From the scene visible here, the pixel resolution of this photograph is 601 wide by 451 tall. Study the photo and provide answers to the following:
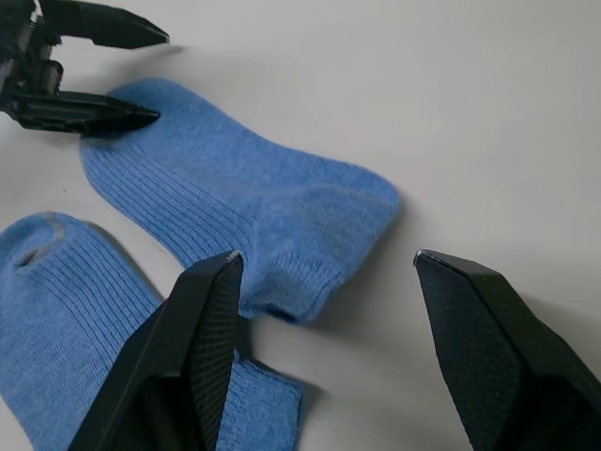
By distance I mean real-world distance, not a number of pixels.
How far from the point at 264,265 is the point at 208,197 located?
0.052 metres

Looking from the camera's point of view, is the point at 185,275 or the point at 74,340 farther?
the point at 74,340

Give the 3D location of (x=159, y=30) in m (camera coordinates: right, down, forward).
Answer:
(-0.094, -0.131, 0.241)

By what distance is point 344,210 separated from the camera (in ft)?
0.455

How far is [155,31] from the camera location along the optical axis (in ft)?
0.786

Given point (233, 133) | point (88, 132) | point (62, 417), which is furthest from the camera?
point (88, 132)

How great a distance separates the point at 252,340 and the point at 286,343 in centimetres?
1.4

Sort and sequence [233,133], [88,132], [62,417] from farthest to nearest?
[88,132] > [233,133] > [62,417]

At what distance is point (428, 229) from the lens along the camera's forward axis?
128mm

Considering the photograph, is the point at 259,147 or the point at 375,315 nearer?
the point at 375,315

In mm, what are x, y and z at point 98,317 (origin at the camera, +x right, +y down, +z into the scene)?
(-90, 40, 163)

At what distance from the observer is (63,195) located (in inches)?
8.71

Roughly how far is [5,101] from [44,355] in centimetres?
14.1

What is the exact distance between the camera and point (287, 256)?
13.1 cm

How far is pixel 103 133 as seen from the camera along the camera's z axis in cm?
22.8

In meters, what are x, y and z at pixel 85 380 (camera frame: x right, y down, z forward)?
(-0.088, 0.063, 0.150)

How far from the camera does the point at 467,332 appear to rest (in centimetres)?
7.5

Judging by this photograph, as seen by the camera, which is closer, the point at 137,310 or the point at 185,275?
the point at 185,275

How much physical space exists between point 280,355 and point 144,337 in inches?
2.81

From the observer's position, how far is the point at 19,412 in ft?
0.523

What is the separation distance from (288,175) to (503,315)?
0.372ft

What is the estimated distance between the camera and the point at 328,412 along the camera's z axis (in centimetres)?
11.7
